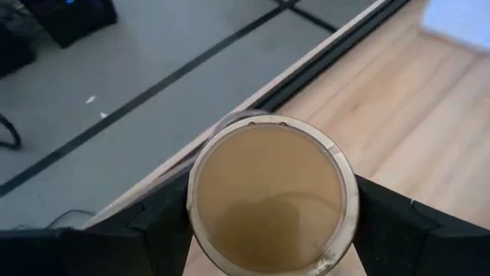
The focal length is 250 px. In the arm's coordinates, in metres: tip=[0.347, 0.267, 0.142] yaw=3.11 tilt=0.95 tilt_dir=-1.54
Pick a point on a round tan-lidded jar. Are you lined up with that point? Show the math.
Round tan-lidded jar: at (272, 198)
Spot straight below the gripper: (270, 183)
Offset right in the image ~ 0.000 m
Offset up in the image ~ -0.013 m
Image right, in the arm's axes = (cos(yaw), sin(yaw)) = (cos(3.11), sin(3.11)) = (-1.000, 0.032)
Image up, in the arm's axes = (-sin(yaw), cos(yaw)) = (-0.032, -1.000)
Move = offset right * image right + offset up * image up = 0.000 * (-1.000, 0.032) + (-0.013) * (-0.032, -1.000) = (0.000, 0.013) m
New position = tip + move = (0.347, 0.267) + (0.000, 0.013) = (0.347, 0.280) m
Length of the move = sqrt(0.000**2 + 0.013**2) = 0.013 m
Lined up (within 0.02 m)? 0.013 < 0.02, so yes
